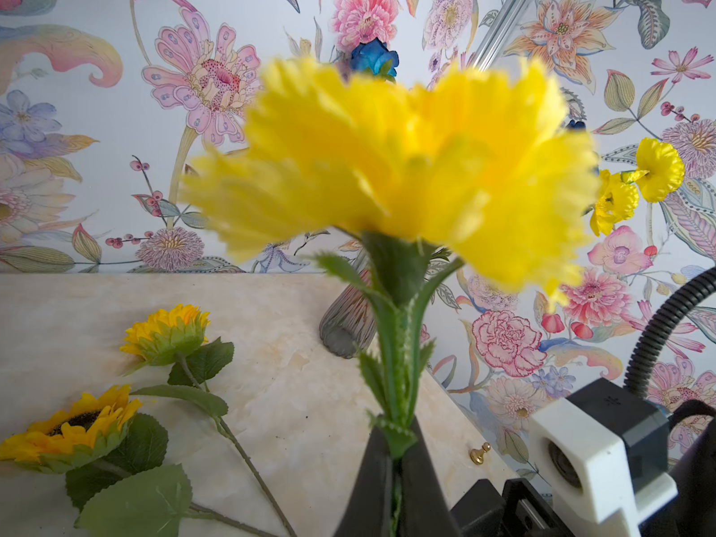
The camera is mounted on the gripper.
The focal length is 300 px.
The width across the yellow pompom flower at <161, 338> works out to 5.3 centimeters.
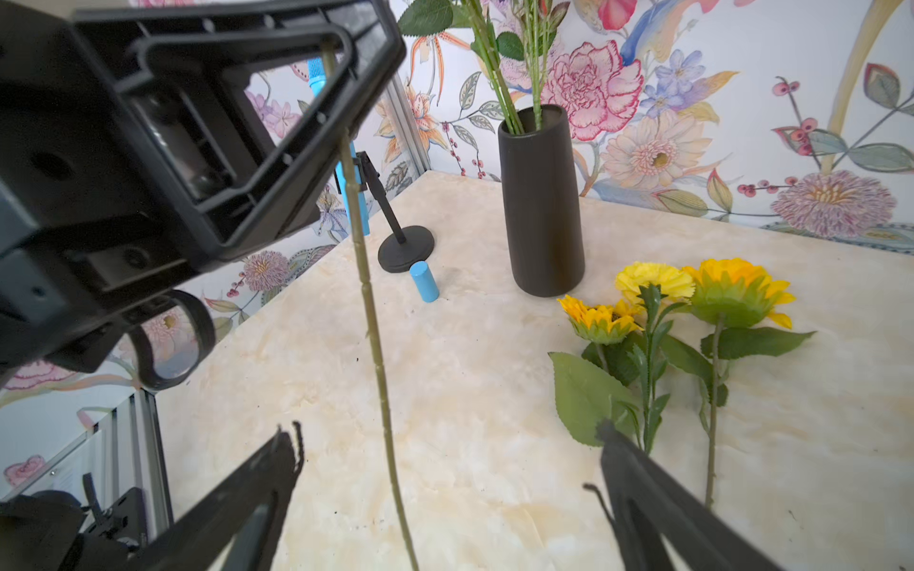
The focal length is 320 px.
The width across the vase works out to 8.1 centimeters.
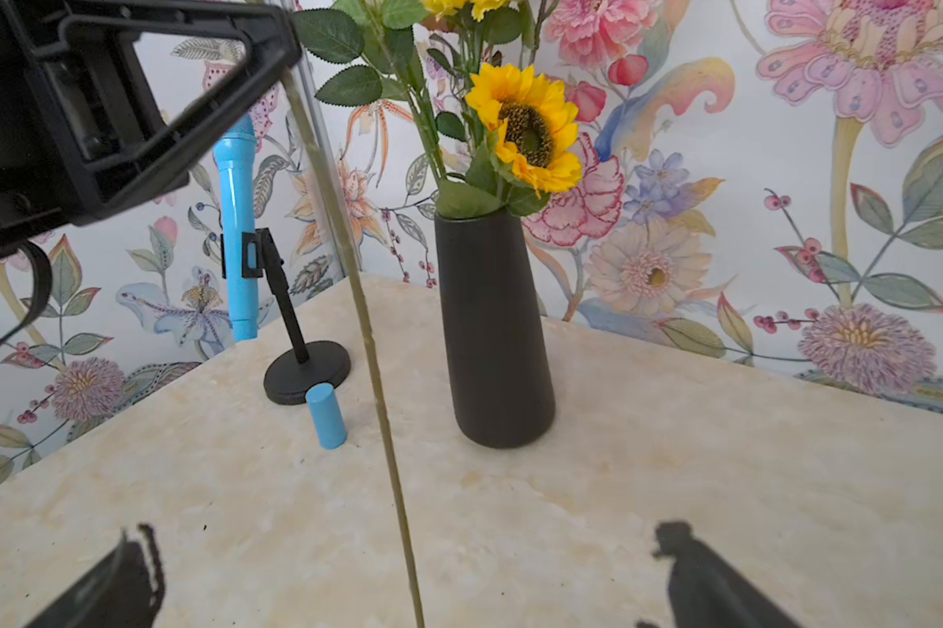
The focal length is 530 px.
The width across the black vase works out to 8.5 centimeters.
